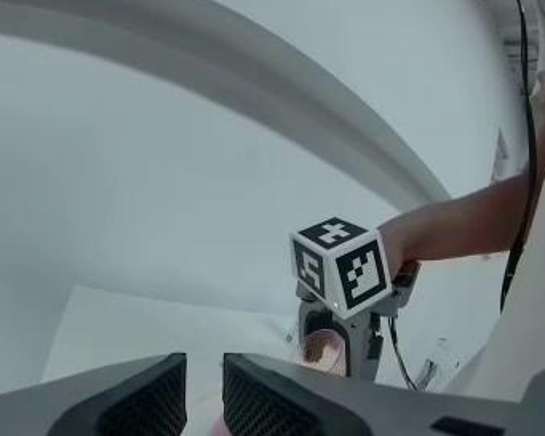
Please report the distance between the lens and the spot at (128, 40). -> approximately 46.1 cm
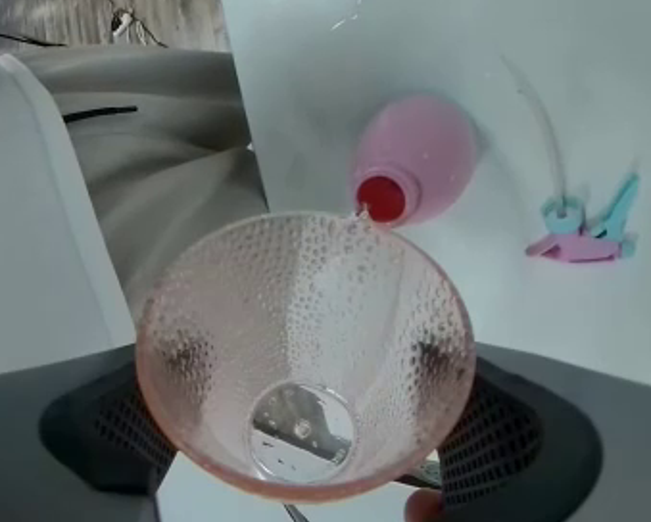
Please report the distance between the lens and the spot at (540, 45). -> approximately 15.4 cm
